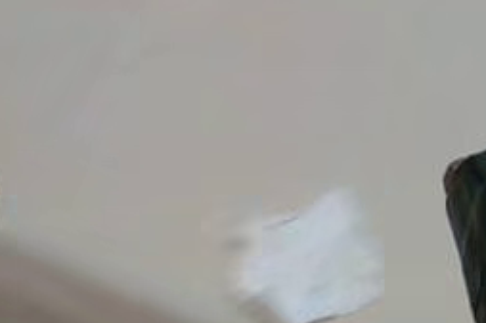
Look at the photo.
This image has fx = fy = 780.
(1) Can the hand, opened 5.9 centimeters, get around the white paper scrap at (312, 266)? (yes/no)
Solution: No
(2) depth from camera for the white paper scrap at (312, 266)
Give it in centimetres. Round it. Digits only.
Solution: 47
